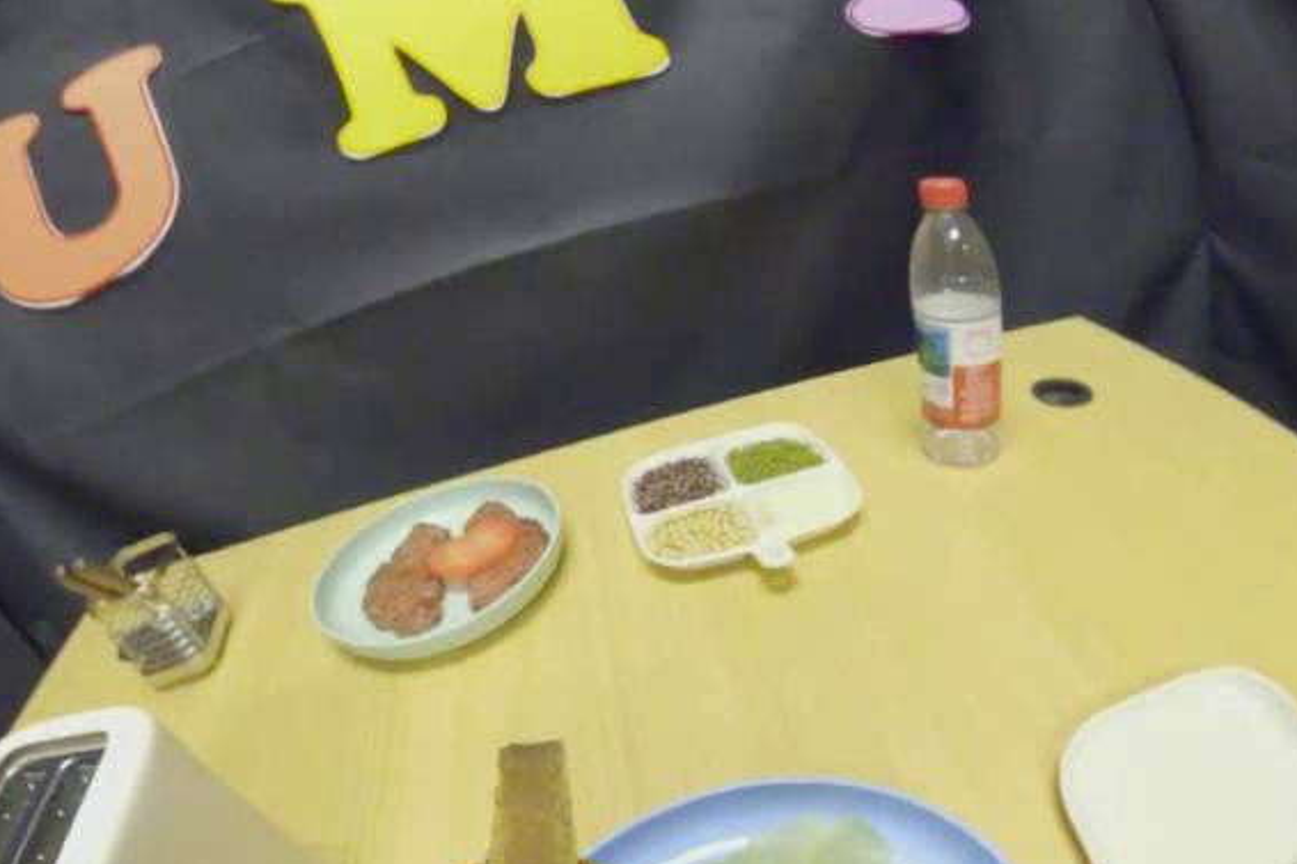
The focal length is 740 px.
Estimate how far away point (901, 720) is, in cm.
32.8
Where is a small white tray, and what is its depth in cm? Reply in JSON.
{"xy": [800, 503], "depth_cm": 49.7}
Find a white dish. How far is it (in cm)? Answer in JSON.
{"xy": [443, 509], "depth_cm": 63.5}
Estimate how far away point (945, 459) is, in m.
0.506
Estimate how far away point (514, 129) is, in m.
0.651
